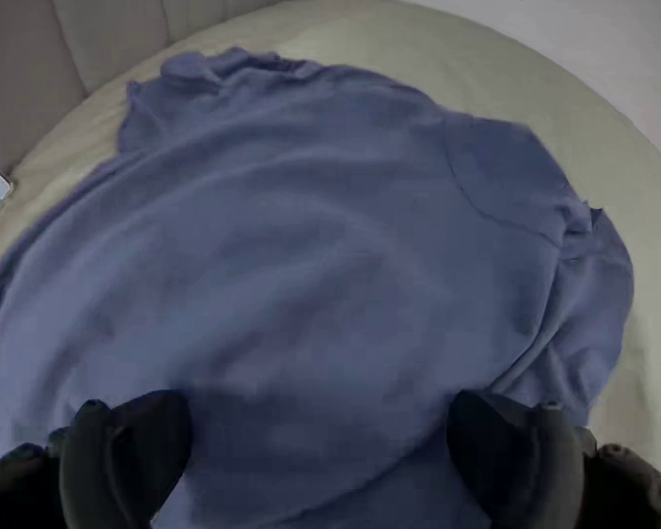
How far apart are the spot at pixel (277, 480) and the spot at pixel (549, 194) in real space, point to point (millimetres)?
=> About 297 millimetres, straight-line.
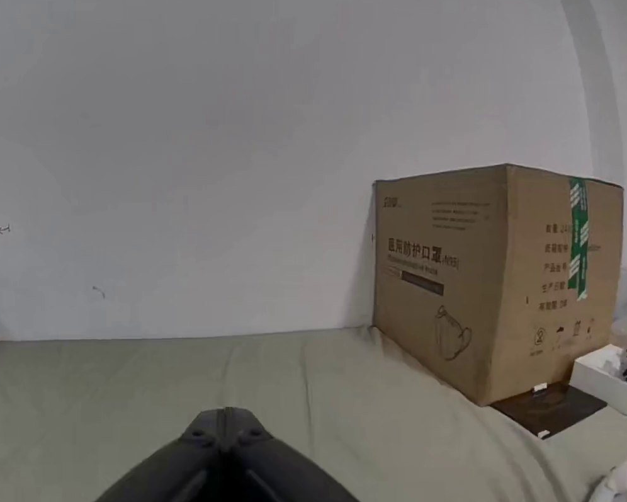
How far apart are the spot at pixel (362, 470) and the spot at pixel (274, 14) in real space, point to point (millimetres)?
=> About 1275 millimetres, straight-line.
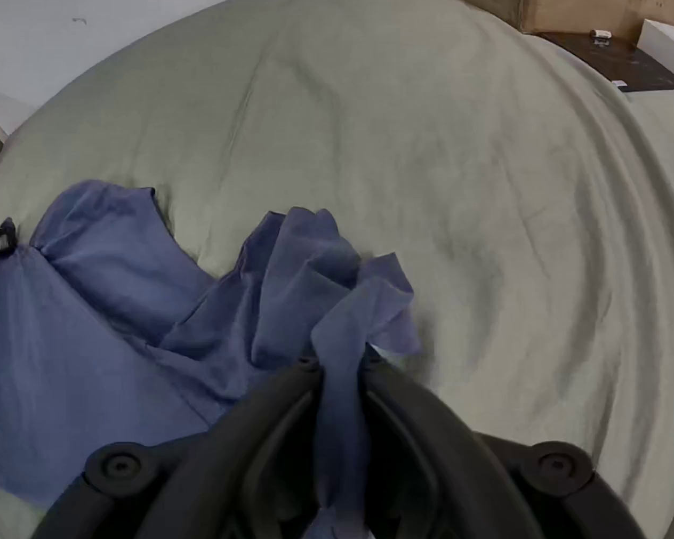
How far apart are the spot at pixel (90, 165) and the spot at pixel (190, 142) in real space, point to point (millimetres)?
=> About 177 millimetres, straight-line.
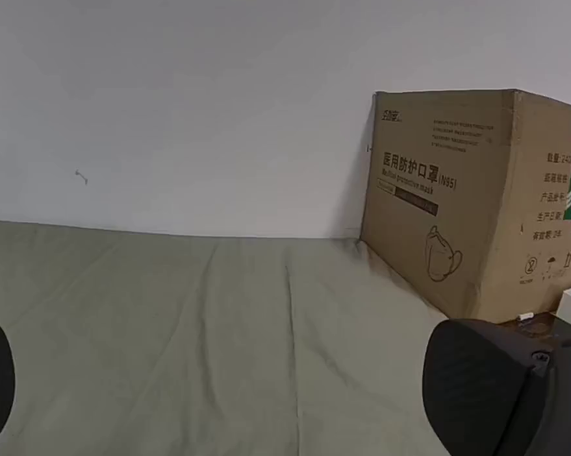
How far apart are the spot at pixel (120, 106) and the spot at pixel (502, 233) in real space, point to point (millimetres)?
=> About 1040 millimetres, straight-line.
